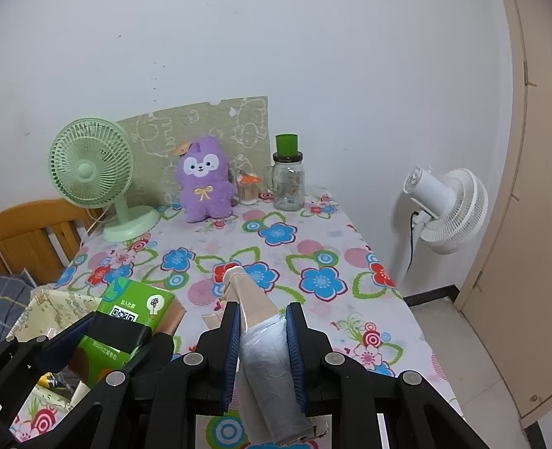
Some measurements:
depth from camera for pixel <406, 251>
approximately 99.3 centimeters

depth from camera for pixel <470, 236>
approximately 57.3 centimeters

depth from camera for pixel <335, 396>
approximately 6.2 centimeters

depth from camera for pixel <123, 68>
approximately 51.6 centimeters

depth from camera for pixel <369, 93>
approximately 66.0 centimeters

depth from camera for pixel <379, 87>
approximately 65.3 centimeters

